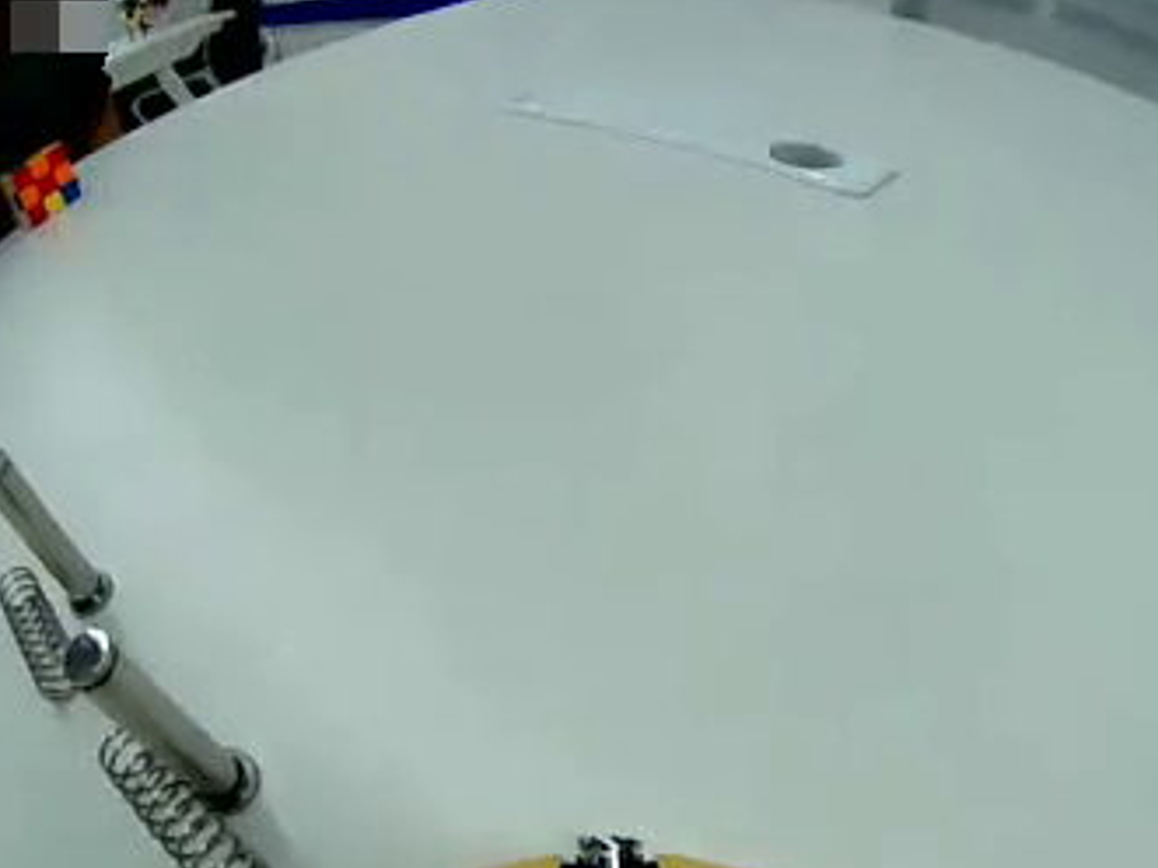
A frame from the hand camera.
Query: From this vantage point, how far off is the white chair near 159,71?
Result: I'd estimate 60 inches.
